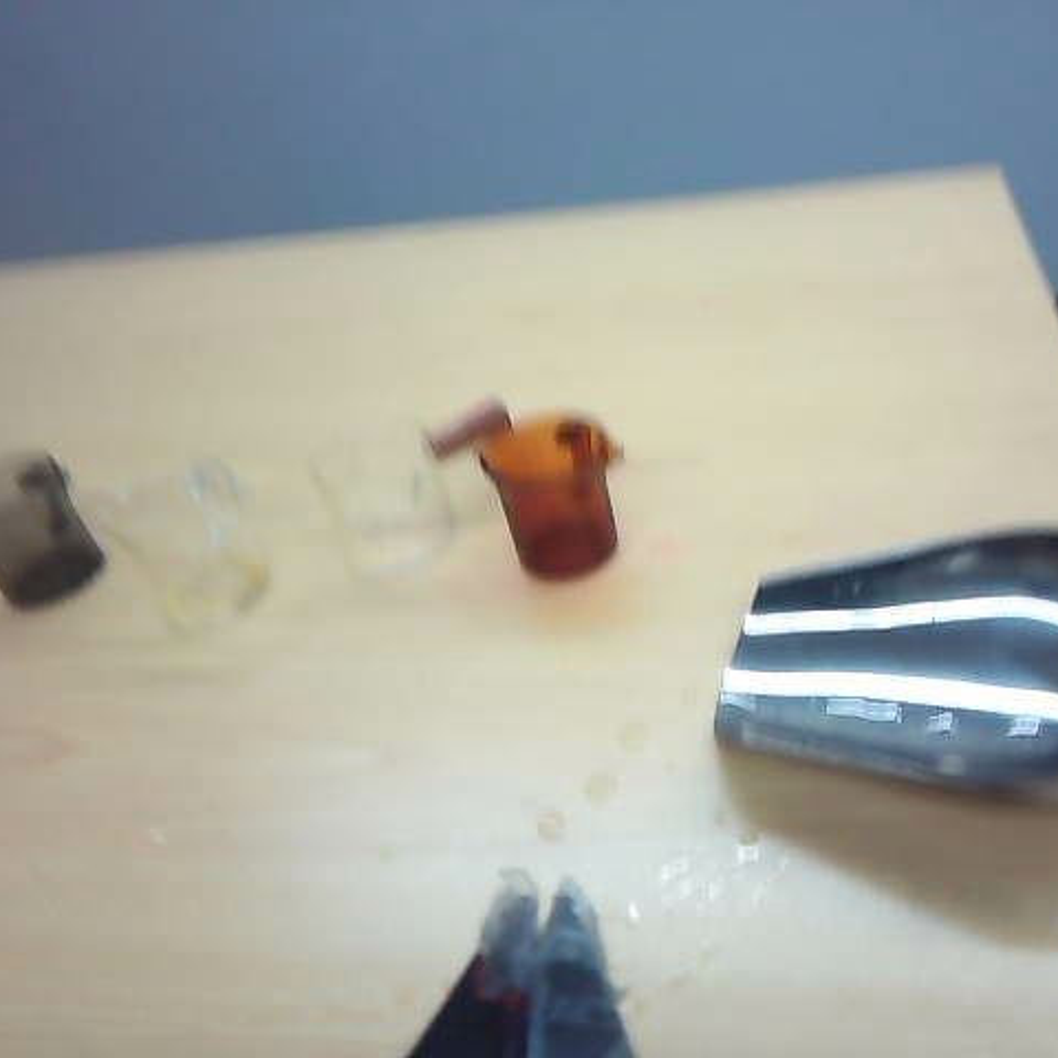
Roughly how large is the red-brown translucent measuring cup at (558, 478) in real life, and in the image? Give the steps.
Real size ≈ 7.8 cm
Endpoints: (535, 419), (593, 566)
Size in the image = sqrt((593 - 535)^2 + (566 - 419)^2) = 158 px
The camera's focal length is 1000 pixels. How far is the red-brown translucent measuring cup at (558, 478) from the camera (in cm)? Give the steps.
Depth = focal length * real size / size in the image = 1000 * 7.8 / 158 = 49.4 cm
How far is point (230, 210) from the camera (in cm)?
199.3
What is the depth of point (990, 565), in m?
0.389
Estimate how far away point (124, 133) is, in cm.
193.6
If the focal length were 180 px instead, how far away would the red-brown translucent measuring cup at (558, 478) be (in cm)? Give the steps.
Depth = focal length * real size / size in the image = 180 * 7.8 / 158 = 8.9 cm
